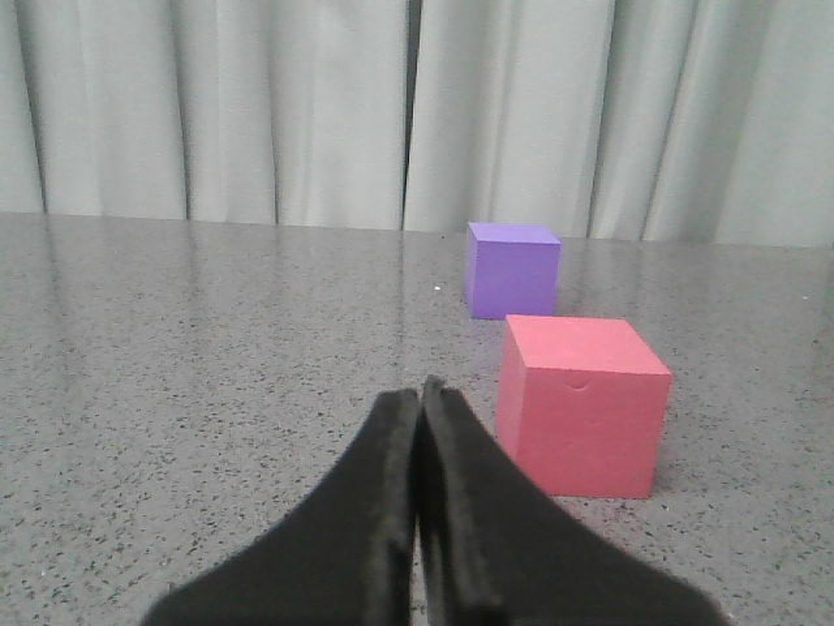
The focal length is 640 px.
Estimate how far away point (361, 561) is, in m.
0.065
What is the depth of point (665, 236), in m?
0.734
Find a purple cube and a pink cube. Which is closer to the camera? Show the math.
Purple cube: at (511, 257), depth ≈ 45.9 cm
Pink cube: at (583, 385), depth ≈ 26.1 cm
Compare the depths: 26.1 < 45.9
Closer: pink cube
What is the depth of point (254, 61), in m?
0.677
